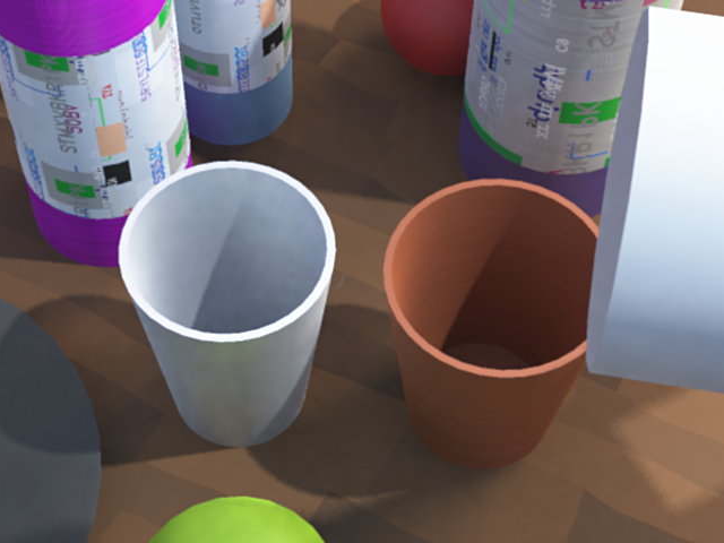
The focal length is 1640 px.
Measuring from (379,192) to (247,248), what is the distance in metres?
0.113

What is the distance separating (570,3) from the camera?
64.9 cm

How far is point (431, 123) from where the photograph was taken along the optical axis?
31.79 inches

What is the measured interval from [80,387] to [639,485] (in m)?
0.244

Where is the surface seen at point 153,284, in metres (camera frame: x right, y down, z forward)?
(-0.085, 0.005, 0.669)

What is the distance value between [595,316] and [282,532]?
23.9 cm

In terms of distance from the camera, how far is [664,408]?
0.724 meters

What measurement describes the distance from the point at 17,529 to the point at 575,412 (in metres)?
0.245

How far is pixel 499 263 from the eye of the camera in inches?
27.28

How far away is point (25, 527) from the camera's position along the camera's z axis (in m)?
0.677

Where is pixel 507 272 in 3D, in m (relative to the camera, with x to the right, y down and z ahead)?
(0.062, 0.000, 0.696)

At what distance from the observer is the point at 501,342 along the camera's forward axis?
73.2cm

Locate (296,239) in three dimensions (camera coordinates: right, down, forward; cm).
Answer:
(-2.7, -1.3, 66.9)

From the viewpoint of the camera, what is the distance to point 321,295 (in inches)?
24.64

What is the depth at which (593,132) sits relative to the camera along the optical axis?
0.719 m

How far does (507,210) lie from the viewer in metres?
0.668

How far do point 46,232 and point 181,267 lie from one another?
10.1 cm

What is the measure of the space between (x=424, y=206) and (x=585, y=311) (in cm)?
8.0
